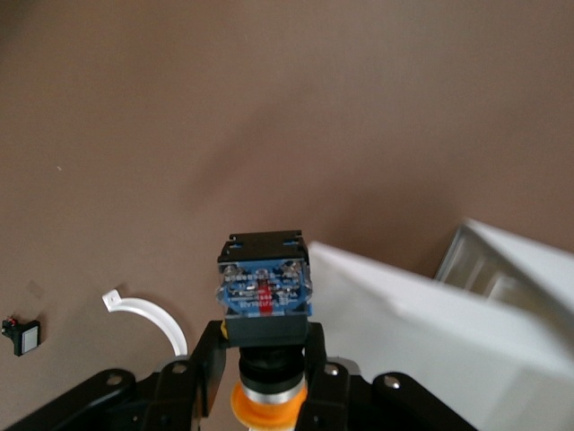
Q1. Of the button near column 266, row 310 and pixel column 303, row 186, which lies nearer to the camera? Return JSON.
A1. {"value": "button near column 266, row 310"}

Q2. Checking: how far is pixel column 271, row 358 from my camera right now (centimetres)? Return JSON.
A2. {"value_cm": 13.7}

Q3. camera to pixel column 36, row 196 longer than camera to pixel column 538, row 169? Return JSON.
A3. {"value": true}

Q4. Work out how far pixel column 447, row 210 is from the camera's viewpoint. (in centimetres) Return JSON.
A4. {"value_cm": 41.1}

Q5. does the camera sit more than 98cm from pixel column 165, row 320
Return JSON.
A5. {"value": false}

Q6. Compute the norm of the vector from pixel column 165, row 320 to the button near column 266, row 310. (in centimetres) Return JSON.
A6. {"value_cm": 44.1}

